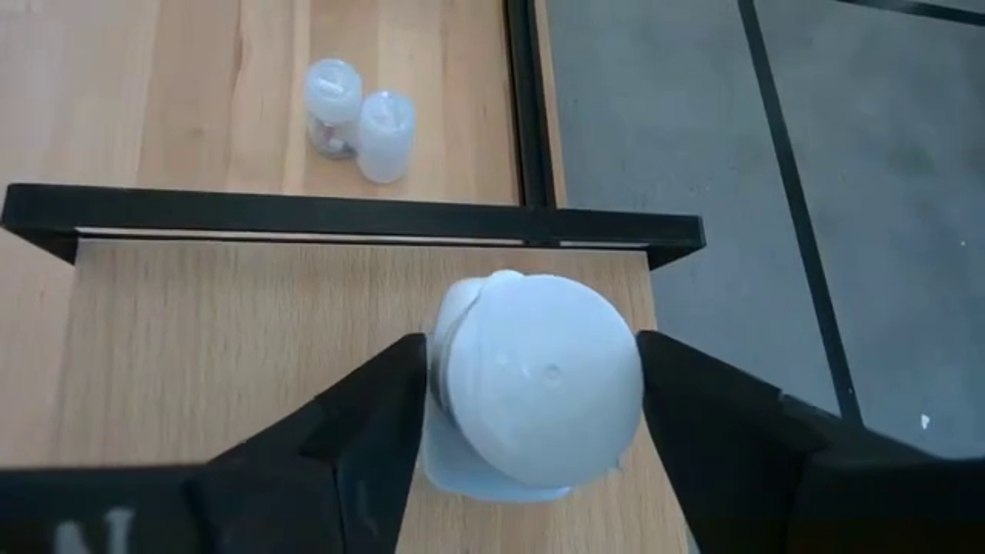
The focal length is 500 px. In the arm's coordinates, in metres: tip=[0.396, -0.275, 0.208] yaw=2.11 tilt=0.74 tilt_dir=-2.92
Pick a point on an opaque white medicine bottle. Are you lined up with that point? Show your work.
Opaque white medicine bottle: at (534, 383)
Spot straight below the gripper: (538, 357)
Error right in the image ≈ -0.008 m
Error up in the image ≈ -0.008 m
Image right, in the arm's axes = (cos(yaw), sin(yaw)) = (cos(2.11), sin(2.11)) = (-0.513, 0.858)
Image up, in the arm's axes = (-sin(yaw), cos(yaw)) = (-0.858, -0.513)
Move = error right × image right + error up × image up = -0.008 × (-0.513, 0.858) + (-0.008) × (-0.858, -0.513) = (0.011, -0.003) m
Target = tip + move = (0.396, -0.275) + (0.011, -0.003) = (0.407, -0.278) m
Distance to move = √(0.011² + (-0.003)²) = 0.011 m
Lined up (within 0.02 m)? 0.011 < 0.02, so yes
